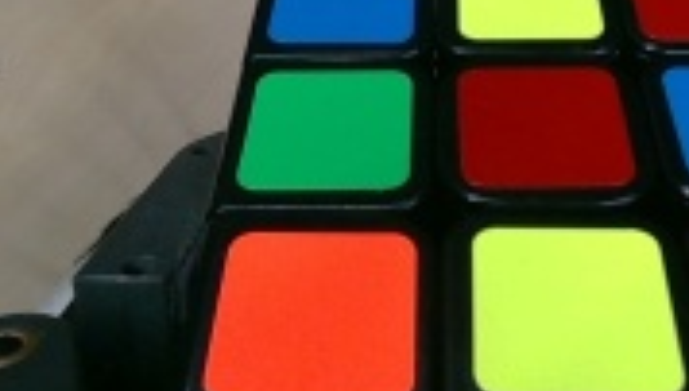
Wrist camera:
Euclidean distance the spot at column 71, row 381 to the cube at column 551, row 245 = 4.0 cm
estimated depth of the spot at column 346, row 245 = 7.2 cm
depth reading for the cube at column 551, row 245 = 7.0 cm
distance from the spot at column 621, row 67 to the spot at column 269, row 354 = 4.4 cm
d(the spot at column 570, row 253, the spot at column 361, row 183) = 1.9 cm
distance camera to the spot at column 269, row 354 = 6.7 cm
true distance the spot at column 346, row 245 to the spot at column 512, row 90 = 2.3 cm
